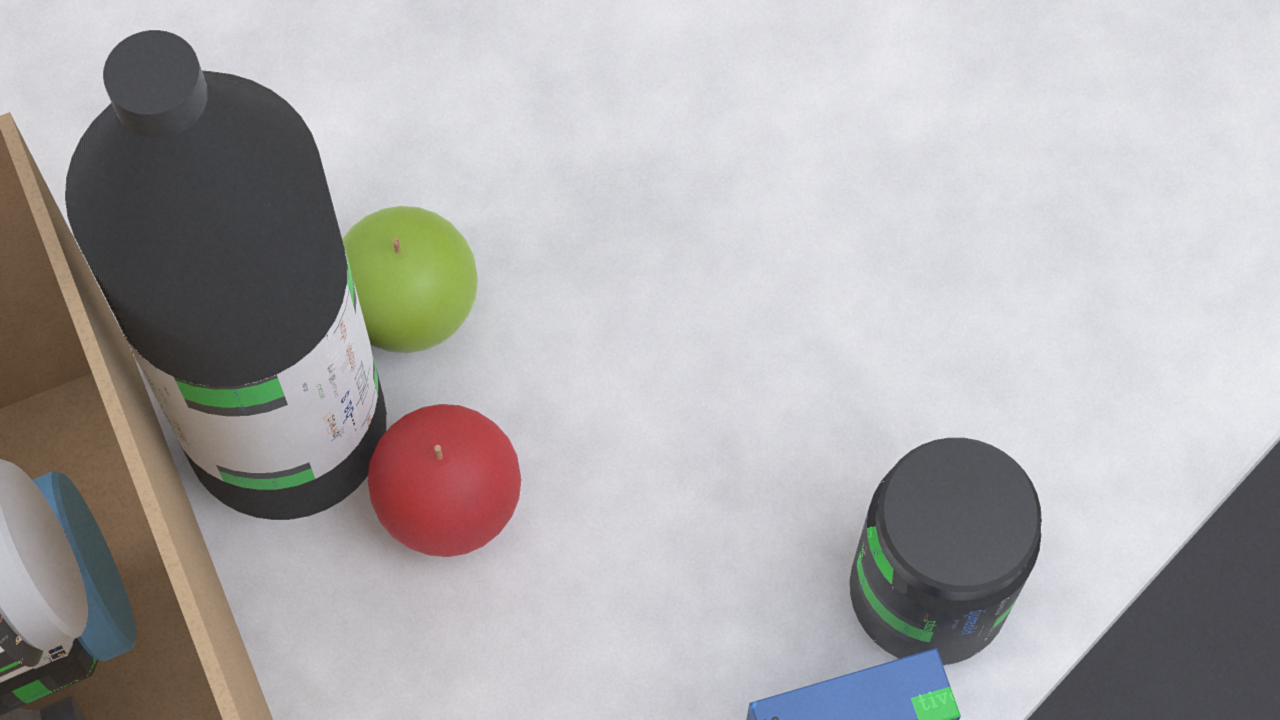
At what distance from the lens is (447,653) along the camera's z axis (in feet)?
3.26

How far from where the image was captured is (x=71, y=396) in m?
1.03

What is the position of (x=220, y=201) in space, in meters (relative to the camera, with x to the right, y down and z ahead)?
(-0.137, -0.052, 0.778)

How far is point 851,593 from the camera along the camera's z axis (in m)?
0.99

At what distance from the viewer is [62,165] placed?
3.535 ft

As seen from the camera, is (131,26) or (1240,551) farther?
(1240,551)

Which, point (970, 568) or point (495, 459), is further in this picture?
point (495, 459)

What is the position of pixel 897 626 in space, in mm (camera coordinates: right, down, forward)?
(103, 106, 951)

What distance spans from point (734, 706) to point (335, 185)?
0.30 meters

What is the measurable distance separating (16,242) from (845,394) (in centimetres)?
35.6

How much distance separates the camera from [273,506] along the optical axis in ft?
3.27

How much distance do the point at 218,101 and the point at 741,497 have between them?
338mm

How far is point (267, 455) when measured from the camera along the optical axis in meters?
0.94

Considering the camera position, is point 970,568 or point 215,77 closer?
point 215,77

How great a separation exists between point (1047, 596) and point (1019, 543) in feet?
0.36

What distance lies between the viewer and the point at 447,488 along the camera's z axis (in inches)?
37.79

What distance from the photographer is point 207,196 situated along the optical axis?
2.540 feet
